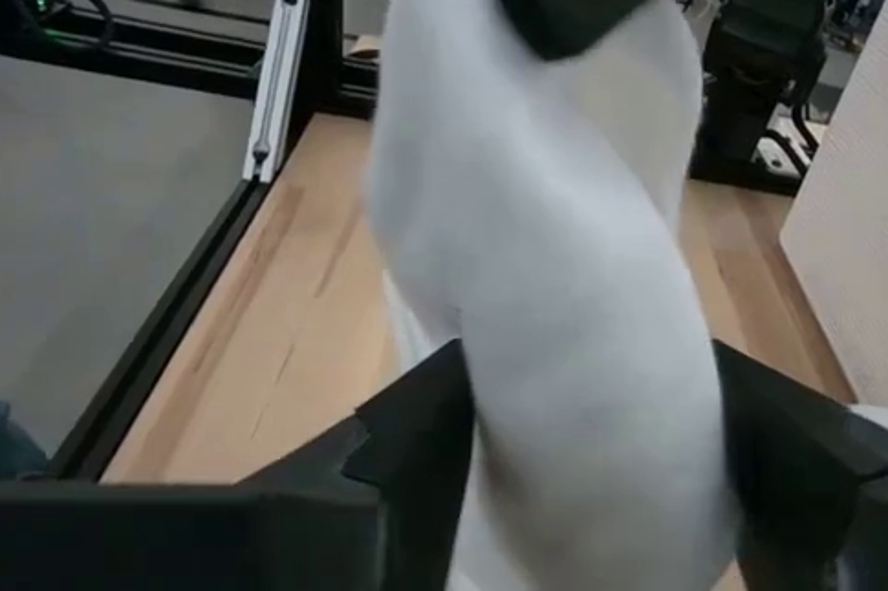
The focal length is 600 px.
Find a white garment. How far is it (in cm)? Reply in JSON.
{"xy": [528, 161], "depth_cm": 6.6}
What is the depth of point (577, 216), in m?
0.068
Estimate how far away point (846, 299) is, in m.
0.378
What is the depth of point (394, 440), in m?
0.068
